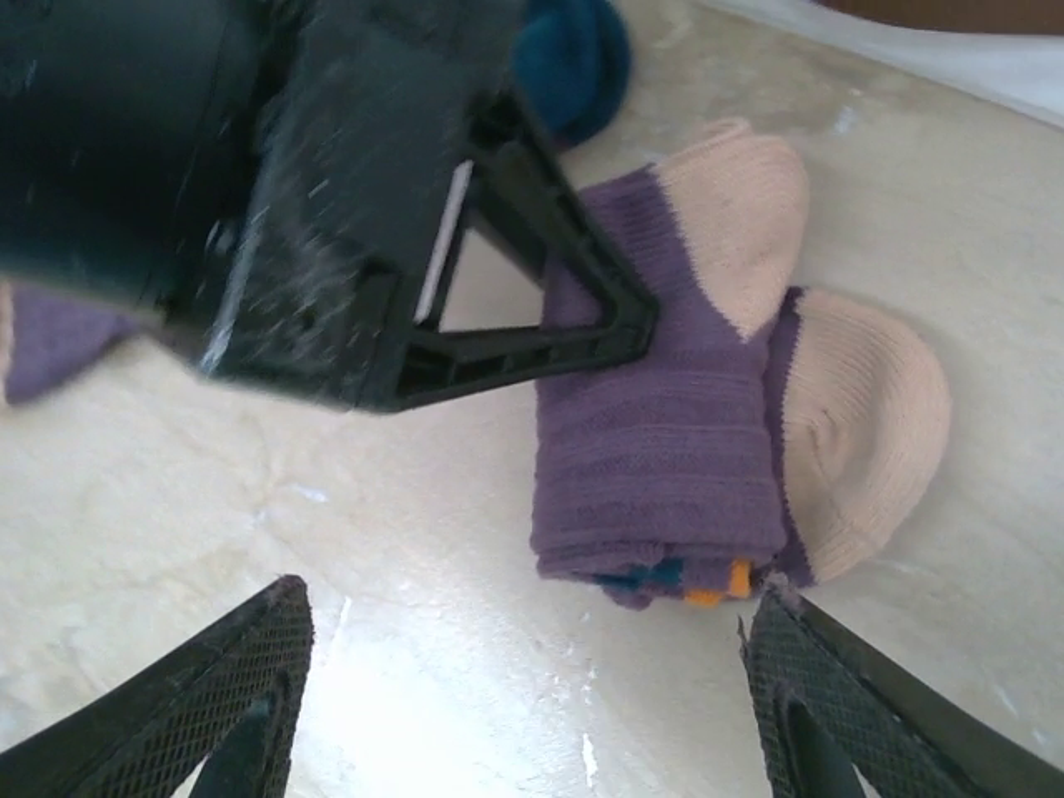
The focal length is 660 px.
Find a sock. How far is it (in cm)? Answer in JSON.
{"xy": [655, 481], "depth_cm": 14.4}
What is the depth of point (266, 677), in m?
0.09
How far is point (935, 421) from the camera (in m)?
0.16
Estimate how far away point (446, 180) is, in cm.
8.1
